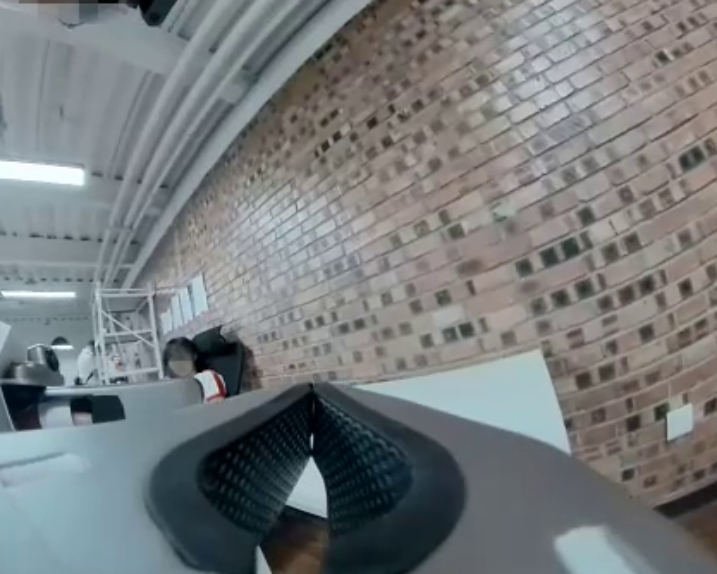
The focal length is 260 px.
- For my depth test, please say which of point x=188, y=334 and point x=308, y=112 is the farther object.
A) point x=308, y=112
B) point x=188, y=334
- B
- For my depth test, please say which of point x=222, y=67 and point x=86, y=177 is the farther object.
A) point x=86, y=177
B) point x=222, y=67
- A
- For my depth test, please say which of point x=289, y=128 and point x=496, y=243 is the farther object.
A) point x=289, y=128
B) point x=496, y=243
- A
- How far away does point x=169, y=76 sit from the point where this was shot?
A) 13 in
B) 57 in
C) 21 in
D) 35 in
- D
